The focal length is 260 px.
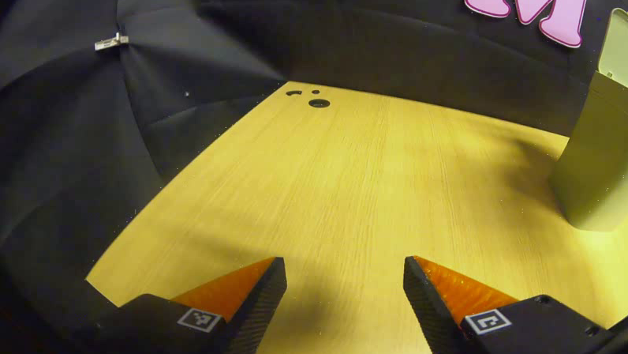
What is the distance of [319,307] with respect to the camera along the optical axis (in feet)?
0.737

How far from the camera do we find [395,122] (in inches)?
22.08

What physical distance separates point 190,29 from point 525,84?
0.947 m

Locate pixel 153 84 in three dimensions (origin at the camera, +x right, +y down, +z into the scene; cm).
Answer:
(-45.4, -27.0, 55.3)

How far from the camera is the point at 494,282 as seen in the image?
0.230 metres

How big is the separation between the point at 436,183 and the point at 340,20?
482 millimetres

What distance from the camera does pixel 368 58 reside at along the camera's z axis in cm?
57.6

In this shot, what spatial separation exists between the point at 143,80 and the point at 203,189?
0.458m

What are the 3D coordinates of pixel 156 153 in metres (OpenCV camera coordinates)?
(-0.468, -0.064, 0.643)

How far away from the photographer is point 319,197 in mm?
358

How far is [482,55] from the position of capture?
0.455m

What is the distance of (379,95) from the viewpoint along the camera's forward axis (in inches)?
26.80

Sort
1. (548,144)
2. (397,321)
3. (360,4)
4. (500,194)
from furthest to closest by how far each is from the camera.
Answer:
(548,144), (360,4), (500,194), (397,321)

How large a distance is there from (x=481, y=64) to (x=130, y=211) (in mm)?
1059

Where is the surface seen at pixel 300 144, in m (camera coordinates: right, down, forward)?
(-0.025, -0.067, 0.466)

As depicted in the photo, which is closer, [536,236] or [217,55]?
[536,236]

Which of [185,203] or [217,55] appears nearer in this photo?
[185,203]

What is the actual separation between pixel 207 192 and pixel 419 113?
549 millimetres

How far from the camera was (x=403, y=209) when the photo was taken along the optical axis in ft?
1.127

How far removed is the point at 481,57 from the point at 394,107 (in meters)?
0.287

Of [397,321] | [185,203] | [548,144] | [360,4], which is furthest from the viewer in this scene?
[548,144]

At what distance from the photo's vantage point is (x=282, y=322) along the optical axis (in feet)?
0.685

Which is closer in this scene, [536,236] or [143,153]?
[536,236]
